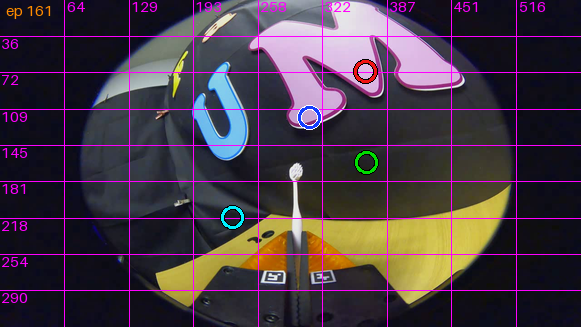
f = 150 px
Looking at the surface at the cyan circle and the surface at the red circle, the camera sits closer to the surface at the red circle.
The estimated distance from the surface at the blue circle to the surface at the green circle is 136 millimeters.
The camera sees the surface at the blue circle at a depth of 248 millimeters.
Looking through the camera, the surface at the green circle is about 240 millimeters away.
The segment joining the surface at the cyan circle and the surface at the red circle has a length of 782 millimeters.
